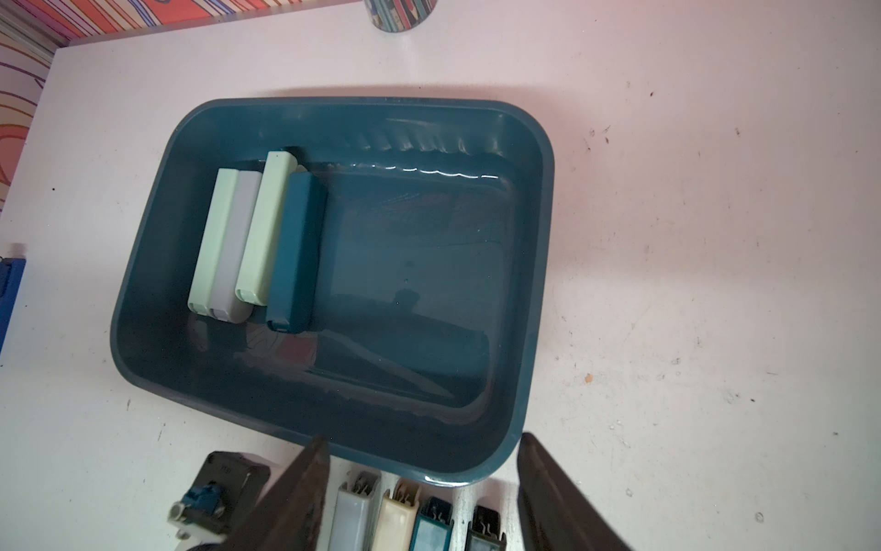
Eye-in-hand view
Depth-wise, along the approach, the dark teal storage box near (405,375) lies in front of the fingers by 145 mm.
Lining my fingers up with the dark teal storage box near (405,375) takes a sideways move of 22 mm left.
